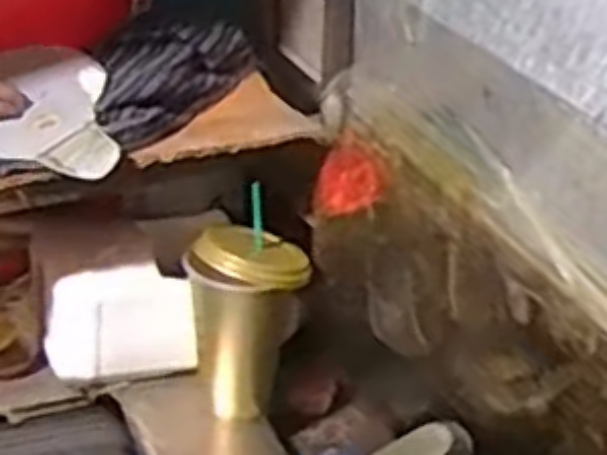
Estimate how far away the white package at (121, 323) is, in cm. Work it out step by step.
Edges: (46, 323), (194, 323)
Actual size: about 14.9 cm
Size in the image = 194 - 46 = 148 px
Focal length: about 1150 px
Depth = focal length * actual size / size in the image = 1150 * 14.9 / 148 = 115.8 cm
